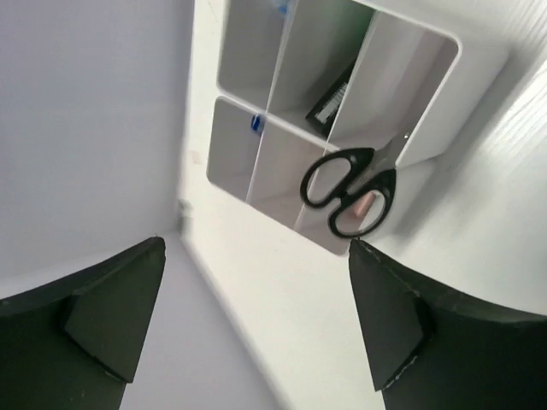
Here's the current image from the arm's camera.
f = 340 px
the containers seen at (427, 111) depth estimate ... 20.3 centimetres
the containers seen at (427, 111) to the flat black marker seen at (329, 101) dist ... 6.9 centimetres
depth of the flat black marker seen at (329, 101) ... 24.4 centimetres
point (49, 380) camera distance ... 7.4 centimetres
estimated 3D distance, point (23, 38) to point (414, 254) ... 58.9 centimetres
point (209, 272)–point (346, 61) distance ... 65.4 centimetres
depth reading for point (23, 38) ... 47.5 centimetres
